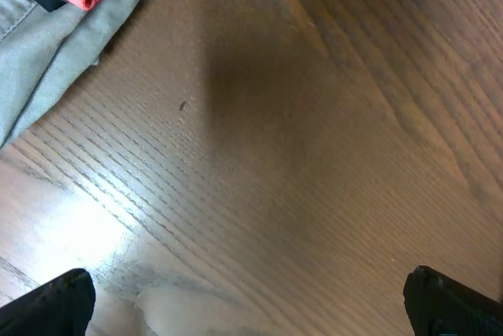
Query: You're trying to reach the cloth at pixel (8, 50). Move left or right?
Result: Left.
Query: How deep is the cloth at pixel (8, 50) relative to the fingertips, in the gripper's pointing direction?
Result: 0.098m.
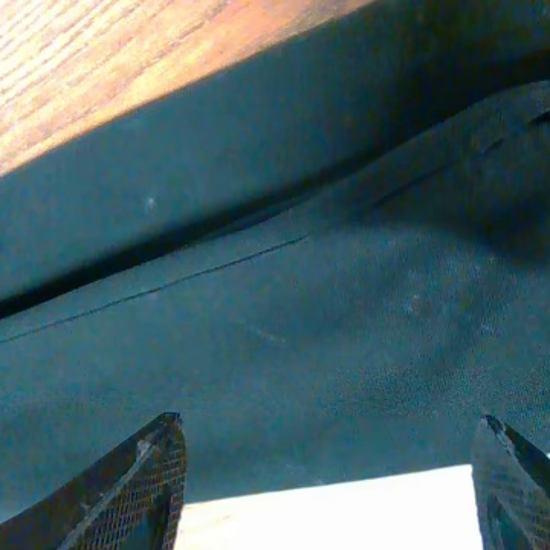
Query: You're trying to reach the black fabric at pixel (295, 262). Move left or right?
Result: Left.
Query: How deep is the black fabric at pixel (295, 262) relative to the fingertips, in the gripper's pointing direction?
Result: 0.109m.
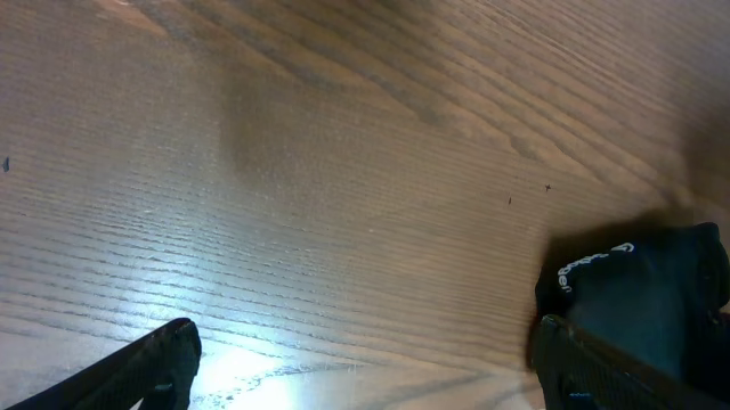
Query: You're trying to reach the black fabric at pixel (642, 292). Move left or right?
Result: Right.
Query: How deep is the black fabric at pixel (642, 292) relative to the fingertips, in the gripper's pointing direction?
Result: 0.160m.
